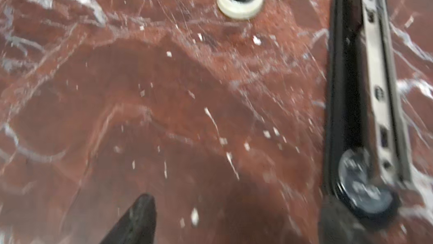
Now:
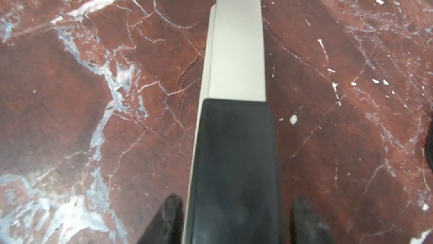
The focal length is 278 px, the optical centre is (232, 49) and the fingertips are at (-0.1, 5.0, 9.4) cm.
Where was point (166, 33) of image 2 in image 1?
[35, 172]
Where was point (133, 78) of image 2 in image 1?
out of view
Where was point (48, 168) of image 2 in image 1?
out of view
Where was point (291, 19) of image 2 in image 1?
[174, 97]
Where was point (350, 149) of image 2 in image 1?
[255, 224]
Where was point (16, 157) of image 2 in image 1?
out of view
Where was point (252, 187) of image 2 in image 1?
out of view
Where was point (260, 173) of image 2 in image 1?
out of view
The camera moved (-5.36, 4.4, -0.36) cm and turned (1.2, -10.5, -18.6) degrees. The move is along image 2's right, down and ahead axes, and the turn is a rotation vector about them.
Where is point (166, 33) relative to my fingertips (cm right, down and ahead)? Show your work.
In image 1: (35, 172)
Lens distortion: small
Corrected for the turn = (35, 172) rotated by (-1.2, 10.5, 18.6) degrees = (76, 110)
Parallax in x = 76 - 166 = -90 px
Pixels from centre = 76 - 232 = -156 px
Depth = (focal length * move right - pixels from centre * move ahead) / parallax = (278 * (-5.36) - (-156) * (-0.36)) / (-90) = (-1490.08 - 56.16) / (-90) = -1546.24 / (-90) = 17.2 cm
Right of the camera = (x - centre x) * depth / focal length = (166 - 232) * 17.2 / 278 = -4.1 cm
Down from the camera = (y - centre y) * depth / focal length = (33 - 49) * 17.2 / 278 = -1.0 cm
Offset = (right, down, depth) - fingertips = (-4.1, -1.0, 17.2) - (-0.1, 5.0, 9.4) = (-4.0, -6.0, 7.8) cm
Would the fingertips close on that exact spot? no
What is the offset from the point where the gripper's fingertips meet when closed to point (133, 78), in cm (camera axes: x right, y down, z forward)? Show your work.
In image 1: out of view, so can't triangulate
Estimated depth: about 16.0 cm
Right of the camera = (x - centre x) * depth / focal length = (133 - 232) * 16.0 / 278 = -5.7 cm
Down from the camera = (y - centre y) * depth / focal length = (78 - 49) * 16.0 / 278 = 1.7 cm
Offset = (right, down, depth) - fingertips = (-5.7, 1.7, 16.0) - (-0.1, 5.0, 9.4) = (-5.6, -3.3, 6.6) cm
Would the fingertips close on that exact spot? no
